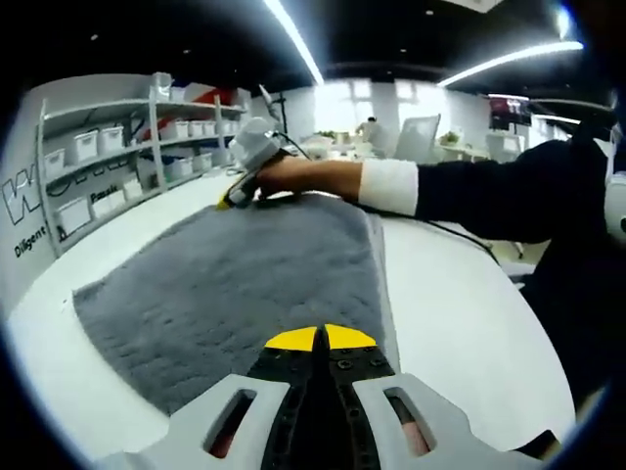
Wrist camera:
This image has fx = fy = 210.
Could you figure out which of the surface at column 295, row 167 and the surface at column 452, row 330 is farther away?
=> The surface at column 295, row 167.
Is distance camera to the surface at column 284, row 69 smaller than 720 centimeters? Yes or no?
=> Yes.
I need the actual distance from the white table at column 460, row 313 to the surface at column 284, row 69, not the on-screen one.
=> Approximately 540 centimeters.
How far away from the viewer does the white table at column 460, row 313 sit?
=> Approximately 12 centimeters.
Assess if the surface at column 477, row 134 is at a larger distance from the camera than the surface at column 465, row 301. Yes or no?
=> Yes.
